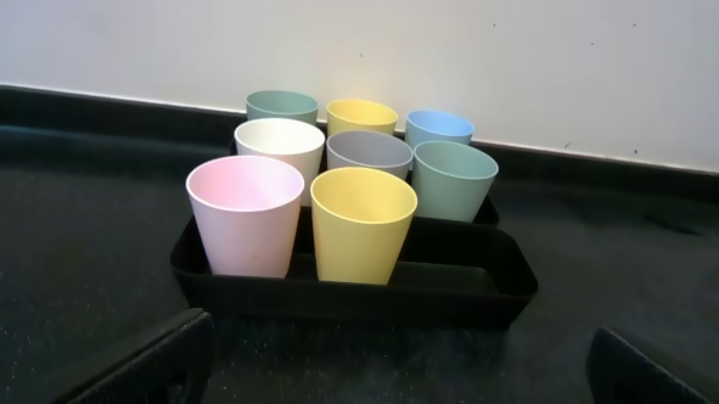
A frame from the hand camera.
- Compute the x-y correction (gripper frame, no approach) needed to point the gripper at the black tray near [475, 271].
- Right 7.0cm / down 12.6cm.
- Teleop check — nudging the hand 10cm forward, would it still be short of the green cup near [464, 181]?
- Yes.
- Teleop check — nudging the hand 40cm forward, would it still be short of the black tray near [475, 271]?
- No.
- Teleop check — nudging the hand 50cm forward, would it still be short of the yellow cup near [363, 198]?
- No.
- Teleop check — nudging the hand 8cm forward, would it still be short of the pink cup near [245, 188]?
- Yes.
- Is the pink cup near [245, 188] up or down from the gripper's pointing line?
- Down.
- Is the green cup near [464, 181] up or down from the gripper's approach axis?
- Down.
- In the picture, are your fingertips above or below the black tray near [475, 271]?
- Below.
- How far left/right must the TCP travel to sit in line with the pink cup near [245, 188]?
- Left 11.4cm.
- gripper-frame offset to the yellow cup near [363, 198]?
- Left 2.7cm / down 4.6cm / forward 20.6cm.
